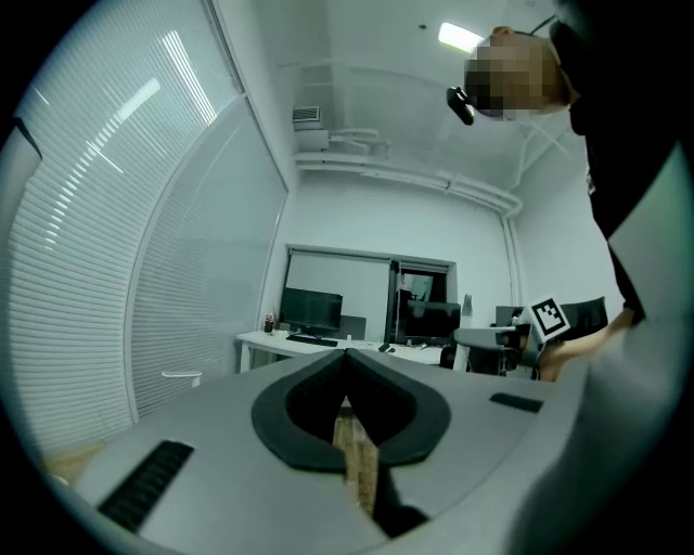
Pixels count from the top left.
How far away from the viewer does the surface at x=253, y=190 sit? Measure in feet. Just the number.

3.8

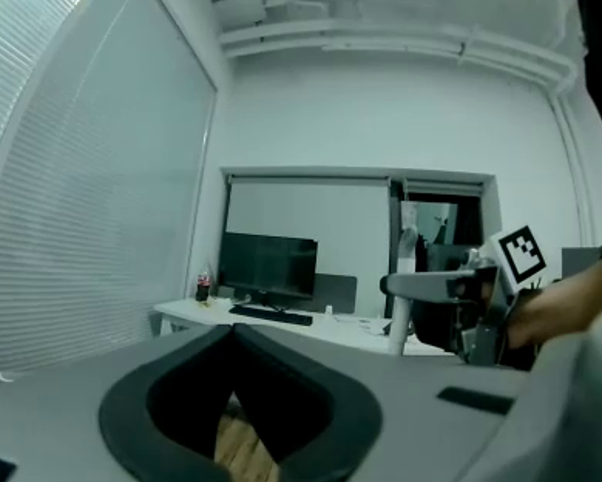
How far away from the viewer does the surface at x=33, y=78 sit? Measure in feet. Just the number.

0.9

